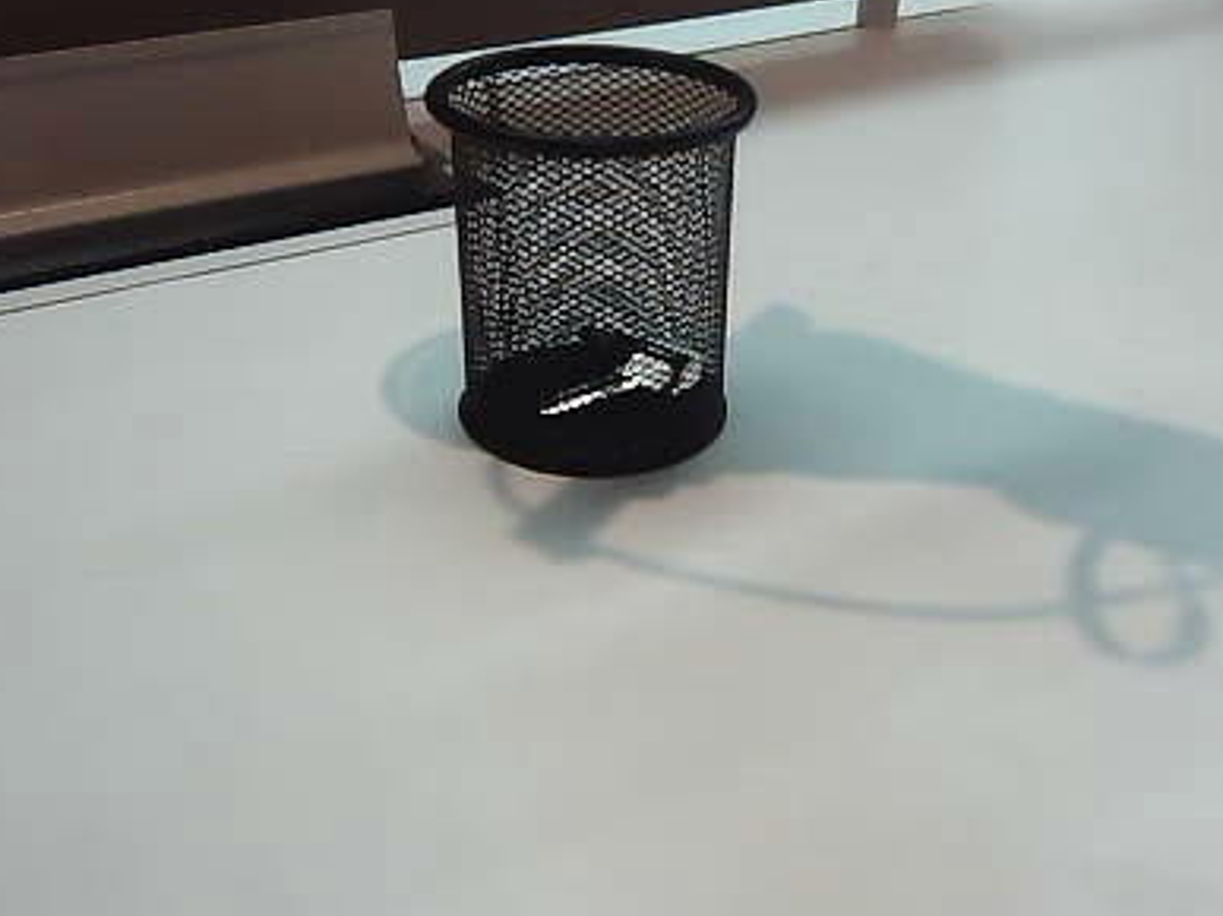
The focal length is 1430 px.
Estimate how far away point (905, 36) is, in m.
0.808
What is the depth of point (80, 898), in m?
0.280
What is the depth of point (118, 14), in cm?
60.3
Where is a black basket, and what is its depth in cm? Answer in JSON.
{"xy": [592, 150], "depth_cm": 36.6}
